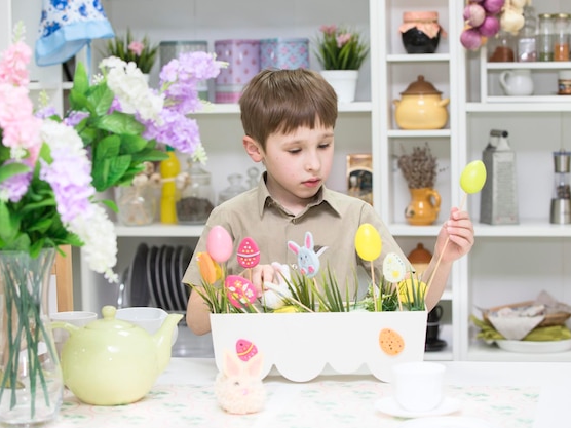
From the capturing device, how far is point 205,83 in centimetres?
316

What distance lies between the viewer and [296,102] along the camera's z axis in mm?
1783

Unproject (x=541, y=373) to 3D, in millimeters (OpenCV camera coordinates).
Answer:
(390, 242, 1528)

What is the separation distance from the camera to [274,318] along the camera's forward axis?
56.2 inches

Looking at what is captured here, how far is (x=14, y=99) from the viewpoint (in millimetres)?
1113

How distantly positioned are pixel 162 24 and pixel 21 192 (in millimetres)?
2281

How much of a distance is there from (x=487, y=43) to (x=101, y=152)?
6.39 ft

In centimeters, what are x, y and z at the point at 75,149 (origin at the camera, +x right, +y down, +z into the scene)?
(-24, -7, 116)

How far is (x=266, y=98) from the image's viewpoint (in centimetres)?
181

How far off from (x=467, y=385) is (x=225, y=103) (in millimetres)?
1811

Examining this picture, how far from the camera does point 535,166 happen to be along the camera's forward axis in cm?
320

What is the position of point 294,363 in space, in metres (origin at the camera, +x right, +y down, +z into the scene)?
(0.01, 0.22, 1.45)

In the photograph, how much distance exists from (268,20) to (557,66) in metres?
0.94

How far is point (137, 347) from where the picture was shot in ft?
4.45

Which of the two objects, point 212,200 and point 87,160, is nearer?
point 87,160

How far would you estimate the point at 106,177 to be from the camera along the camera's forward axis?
1253 millimetres

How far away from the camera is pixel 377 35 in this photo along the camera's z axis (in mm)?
2926

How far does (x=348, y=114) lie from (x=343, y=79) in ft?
0.82

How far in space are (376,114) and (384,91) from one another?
0.23 ft

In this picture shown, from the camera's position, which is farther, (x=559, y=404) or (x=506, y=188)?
(x=506, y=188)

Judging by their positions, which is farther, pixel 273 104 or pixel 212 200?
pixel 212 200

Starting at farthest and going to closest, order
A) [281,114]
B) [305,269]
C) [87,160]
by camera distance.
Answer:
[281,114]
[305,269]
[87,160]

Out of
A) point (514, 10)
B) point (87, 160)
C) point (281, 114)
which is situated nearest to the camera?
point (87, 160)
